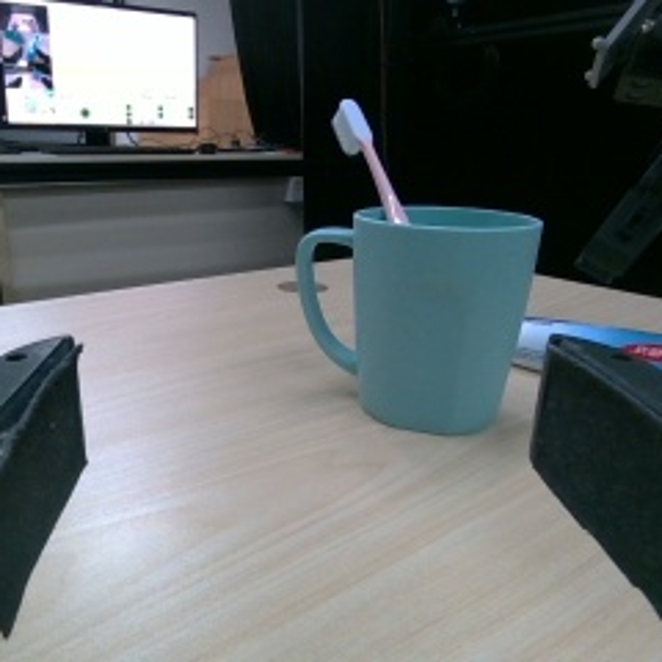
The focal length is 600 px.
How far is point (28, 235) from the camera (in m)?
1.444
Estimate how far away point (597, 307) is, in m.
0.518
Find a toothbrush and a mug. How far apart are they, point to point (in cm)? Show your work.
Toothbrush: pixel (351, 128), depth ≈ 33.1 cm
Mug: pixel (445, 268), depth ≈ 25.6 cm
Offset in the image plane ≈ 9.0 cm
Depth offset = 33.1 − 25.6 = 7.5 cm
Total distance = √(offset in the image plane² + depth offset²) = √(9.0² + 7.5²) = 11.7 cm
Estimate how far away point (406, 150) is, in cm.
127.5
